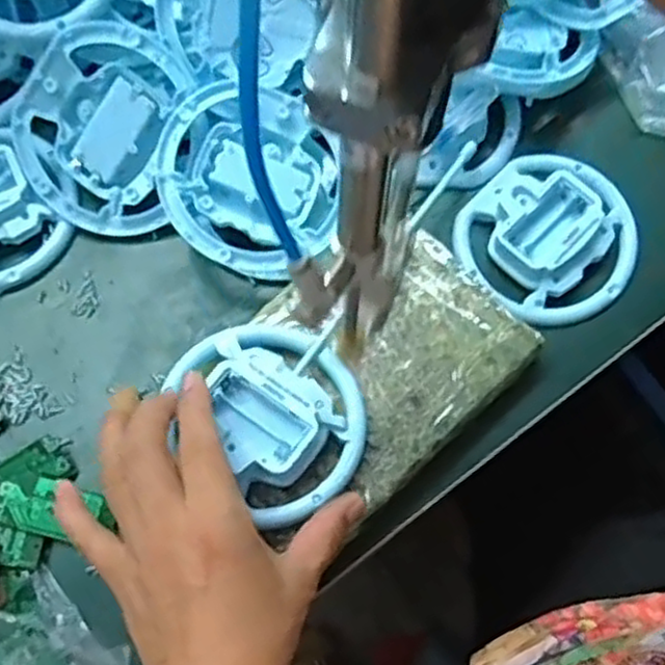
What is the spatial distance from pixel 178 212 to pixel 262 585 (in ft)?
0.701

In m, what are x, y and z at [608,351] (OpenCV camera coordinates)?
(0.156, 0.013, 0.421)

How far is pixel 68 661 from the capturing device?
364mm

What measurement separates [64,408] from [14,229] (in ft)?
0.355

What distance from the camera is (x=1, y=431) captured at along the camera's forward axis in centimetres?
42.2

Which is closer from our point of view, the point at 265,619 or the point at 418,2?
the point at 418,2

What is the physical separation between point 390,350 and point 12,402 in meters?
0.211

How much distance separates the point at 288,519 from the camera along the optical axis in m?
0.357

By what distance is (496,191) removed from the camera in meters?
0.457

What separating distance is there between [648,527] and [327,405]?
0.297 m

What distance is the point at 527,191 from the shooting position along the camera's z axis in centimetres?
44.1

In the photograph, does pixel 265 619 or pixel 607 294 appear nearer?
pixel 265 619

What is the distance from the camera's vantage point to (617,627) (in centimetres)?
41.2

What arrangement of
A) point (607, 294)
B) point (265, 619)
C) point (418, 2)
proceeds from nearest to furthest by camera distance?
1. point (418, 2)
2. point (265, 619)
3. point (607, 294)

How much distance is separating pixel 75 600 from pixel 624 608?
0.329 m

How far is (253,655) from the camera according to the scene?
29.3cm

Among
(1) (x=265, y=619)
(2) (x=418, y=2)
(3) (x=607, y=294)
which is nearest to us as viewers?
(2) (x=418, y=2)

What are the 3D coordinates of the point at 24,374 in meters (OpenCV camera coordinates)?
(-0.172, 0.027, 0.433)

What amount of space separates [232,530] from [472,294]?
190 mm

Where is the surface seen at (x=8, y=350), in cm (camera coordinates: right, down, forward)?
(-18.2, 1.4, 43.9)

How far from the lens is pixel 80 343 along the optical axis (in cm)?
44.0

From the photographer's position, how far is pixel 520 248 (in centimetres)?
44.2
